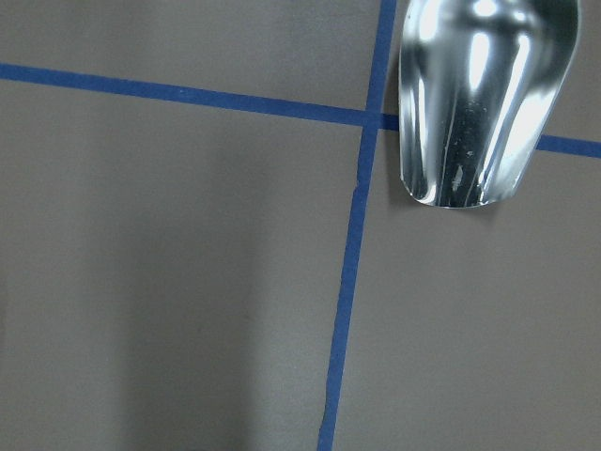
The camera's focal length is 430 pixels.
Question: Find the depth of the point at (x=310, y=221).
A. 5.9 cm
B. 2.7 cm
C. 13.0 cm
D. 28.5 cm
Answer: D.

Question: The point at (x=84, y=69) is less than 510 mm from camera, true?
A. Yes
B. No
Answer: A.

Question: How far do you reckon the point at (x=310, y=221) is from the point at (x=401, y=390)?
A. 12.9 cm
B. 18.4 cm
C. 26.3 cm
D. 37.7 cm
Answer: A.

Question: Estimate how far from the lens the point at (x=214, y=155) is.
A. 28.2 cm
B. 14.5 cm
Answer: A.

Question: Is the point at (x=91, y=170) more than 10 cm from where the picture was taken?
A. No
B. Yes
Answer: B.

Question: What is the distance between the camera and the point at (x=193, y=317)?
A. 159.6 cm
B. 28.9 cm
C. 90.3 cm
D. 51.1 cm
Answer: B.

